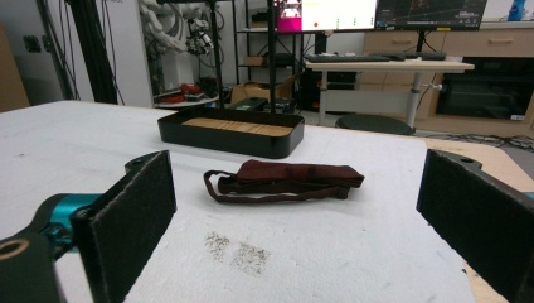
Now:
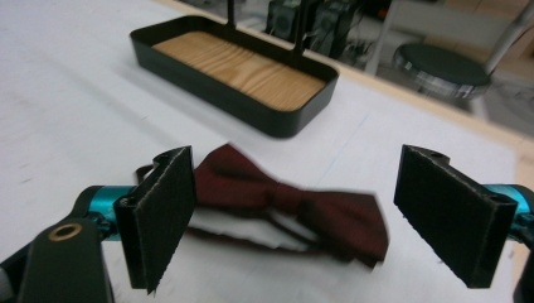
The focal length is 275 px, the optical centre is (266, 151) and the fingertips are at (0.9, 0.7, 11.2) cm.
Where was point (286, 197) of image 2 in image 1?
[299, 168]
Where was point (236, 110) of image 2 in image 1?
[246, 147]
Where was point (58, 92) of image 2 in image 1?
[114, 162]
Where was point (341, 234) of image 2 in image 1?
[337, 174]
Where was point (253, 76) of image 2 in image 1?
[249, 130]
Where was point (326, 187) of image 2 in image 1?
[321, 164]
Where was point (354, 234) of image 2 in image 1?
[343, 172]
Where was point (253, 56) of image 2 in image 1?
[242, 123]
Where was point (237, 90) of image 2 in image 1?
[246, 131]
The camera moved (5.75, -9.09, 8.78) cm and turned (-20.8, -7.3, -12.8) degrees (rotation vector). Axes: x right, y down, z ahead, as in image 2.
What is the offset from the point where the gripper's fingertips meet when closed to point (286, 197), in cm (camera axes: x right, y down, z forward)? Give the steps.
Match in image 1: (299, 168)
Lens distortion: small
Corrected for the turn = (299, 168) rotated by (20.8, 7.3, 12.8) degrees = (344, 77)
Shift in y = 77 − 197 = -120 px
Pixels from centre = 77 − 151 = -74 px
Depth = (focal length × move down − pixels from centre × move ahead) / shift = (275 × (-9.09) − (-74) × 8.78) / (-120) = (-2499.75 − (-649.72)) / (-120) = -1850.03 / (-120) = 15.4 cm
Right of the camera = (x − centre x) × depth / focal length = (286 − 266) × 15.4 / 275 = 1.1 cm
Down from the camera = (y − centre y) × depth / focal length = (197 − 151) × 15.4 / 275 = 2.6 cm
From the fingertips = (right, down, depth) − fingertips = (1.1, 2.6, 15.4) − (0.9, 0.7, 11.2) = (0.2, 1.9, 4.2) cm
Would the fingertips close on that exact spot? no
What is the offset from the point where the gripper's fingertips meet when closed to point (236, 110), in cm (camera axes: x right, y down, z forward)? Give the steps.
Match in image 1: (246, 147)
Lens distortion: small
Corrected for the turn = (246, 147) rotated by (20.8, 7.3, 12.8) degrees = (294, 42)
Shift in y = 42 − 110 = -68 px
Pixels from centre = 42 − 151 = -109 px
Depth = (focal length × move down − pixels from centre × move ahead) / shift = (275 × (-9.09) − (-109) × 8.78) / (-68) = (-2499.75 − (-957.02)) / (-68) = -1542.73 / (-68) = 22.7 cm
Right of the camera = (x − centre x) × depth / focal length = (236 − 266) × 22.7 / 275 = -2.5 cm
Down from the camera = (y − centre y) × depth / focal length = (110 − 151) × 22.7 / 275 = -3.4 cm
From the fingertips = (right, down, depth) − fingertips = (-2.5, -3.4, 22.7) − (0.9, 0.7, 11.2) = (-3.4, -4.1, 11.5) cm
Would the fingertips close on that exact spot? no
